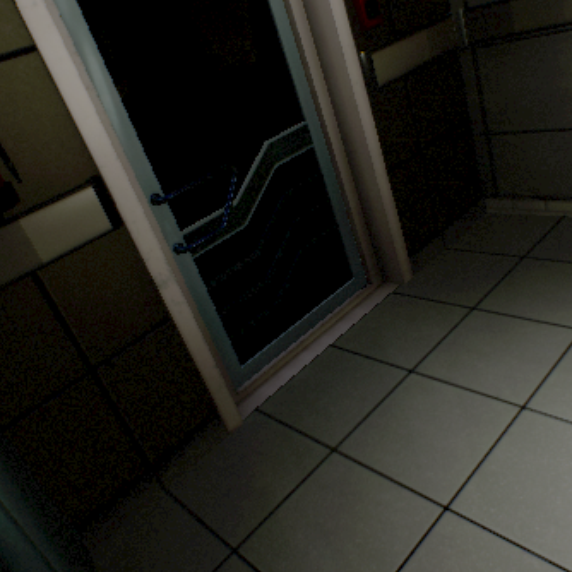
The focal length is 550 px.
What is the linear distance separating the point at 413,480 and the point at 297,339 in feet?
3.51

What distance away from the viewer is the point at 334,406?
2.29 m

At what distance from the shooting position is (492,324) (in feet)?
7.91

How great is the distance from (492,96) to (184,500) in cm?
259

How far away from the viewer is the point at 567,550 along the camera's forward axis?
1458mm

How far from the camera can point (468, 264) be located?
293 centimetres

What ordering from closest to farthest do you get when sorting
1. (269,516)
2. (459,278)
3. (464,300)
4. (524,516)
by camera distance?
(524,516), (269,516), (464,300), (459,278)

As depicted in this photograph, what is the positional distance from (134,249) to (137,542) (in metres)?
1.06

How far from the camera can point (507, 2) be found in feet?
8.67

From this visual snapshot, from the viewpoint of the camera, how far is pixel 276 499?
1.96 metres

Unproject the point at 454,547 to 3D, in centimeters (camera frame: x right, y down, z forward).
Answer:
(49, 76, 158)

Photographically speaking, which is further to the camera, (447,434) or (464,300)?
(464,300)

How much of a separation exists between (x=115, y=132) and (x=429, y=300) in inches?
65.3

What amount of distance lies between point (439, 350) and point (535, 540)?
969 millimetres

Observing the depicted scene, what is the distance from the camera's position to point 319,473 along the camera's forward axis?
2000 millimetres

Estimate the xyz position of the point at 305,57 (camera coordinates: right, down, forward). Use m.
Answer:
(0.10, -1.05, 2.50)

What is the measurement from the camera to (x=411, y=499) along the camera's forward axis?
177 centimetres

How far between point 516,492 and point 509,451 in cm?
17

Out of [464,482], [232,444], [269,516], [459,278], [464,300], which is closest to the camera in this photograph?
[464,482]

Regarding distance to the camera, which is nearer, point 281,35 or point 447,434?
point 447,434

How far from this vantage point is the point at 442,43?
9.33 ft

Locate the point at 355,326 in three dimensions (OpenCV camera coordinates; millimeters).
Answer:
(360, 202, 2773)

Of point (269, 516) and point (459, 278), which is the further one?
point (459, 278)
